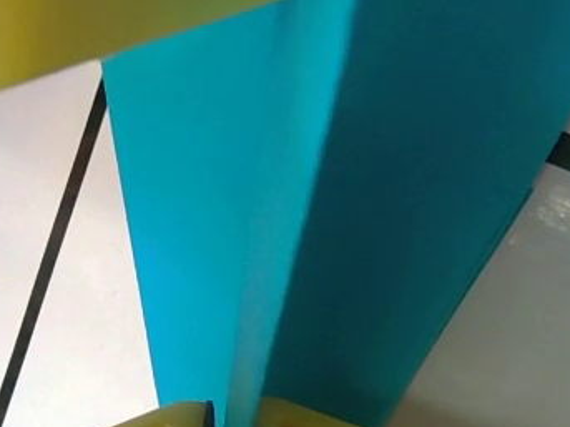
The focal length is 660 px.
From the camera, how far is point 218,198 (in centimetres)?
10.5

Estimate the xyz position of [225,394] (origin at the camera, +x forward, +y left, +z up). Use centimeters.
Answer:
(10.6, 1.0, -2.9)

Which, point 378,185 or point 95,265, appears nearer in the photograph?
point 378,185

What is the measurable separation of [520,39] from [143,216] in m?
0.07

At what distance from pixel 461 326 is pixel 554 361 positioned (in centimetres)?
1.1

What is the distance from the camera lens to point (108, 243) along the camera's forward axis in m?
0.12

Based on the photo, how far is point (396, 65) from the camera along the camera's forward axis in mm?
79

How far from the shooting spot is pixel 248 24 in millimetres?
101

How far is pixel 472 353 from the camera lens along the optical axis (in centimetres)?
8.7

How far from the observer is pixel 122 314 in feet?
0.39

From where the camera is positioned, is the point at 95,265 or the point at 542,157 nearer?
the point at 542,157

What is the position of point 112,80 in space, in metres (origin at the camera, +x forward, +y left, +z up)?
(0.118, 0.032, 0.025)

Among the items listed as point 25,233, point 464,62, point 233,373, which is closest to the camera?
point 464,62

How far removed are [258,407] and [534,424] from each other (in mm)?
33

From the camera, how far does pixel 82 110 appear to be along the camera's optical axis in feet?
0.40

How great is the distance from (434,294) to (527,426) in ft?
0.06

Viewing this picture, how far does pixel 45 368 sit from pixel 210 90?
0.07 m

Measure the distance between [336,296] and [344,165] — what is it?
1.7 cm

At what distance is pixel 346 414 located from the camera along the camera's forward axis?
91 mm

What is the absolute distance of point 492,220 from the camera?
82 millimetres

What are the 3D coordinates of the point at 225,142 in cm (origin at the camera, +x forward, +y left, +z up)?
(10.4, 1.0, 1.1)

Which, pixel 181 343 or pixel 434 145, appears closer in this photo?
pixel 434 145

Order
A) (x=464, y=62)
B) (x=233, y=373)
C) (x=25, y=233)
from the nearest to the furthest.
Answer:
1. (x=464, y=62)
2. (x=233, y=373)
3. (x=25, y=233)
